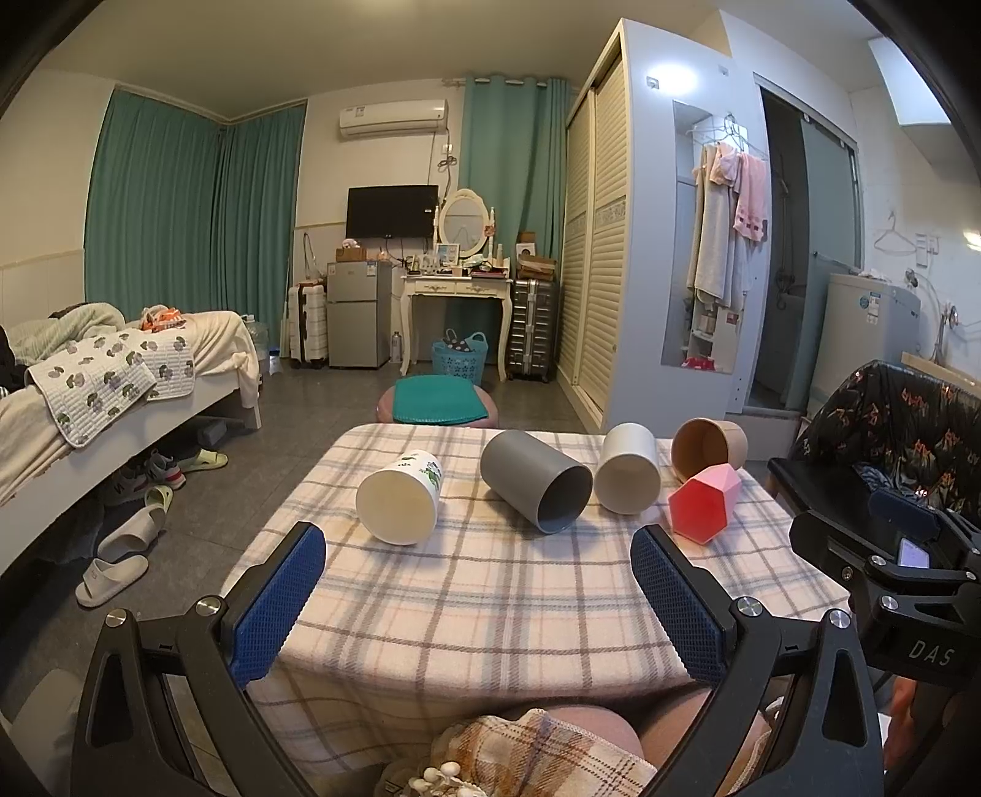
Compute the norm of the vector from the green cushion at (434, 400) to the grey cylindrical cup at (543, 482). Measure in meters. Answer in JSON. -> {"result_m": 0.517}
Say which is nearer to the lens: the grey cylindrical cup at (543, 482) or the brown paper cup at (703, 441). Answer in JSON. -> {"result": "grey cylindrical cup"}
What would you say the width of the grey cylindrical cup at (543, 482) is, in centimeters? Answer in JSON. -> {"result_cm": 6.7}
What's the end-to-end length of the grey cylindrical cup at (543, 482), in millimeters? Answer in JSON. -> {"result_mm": 117}
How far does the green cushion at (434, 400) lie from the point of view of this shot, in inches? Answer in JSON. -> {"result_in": 31.7}
